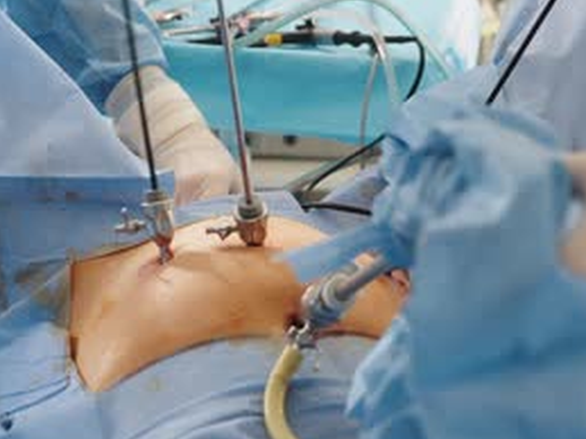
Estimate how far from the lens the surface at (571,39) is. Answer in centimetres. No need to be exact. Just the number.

118

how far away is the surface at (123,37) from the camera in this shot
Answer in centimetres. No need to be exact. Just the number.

147

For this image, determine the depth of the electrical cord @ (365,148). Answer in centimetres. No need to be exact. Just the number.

135

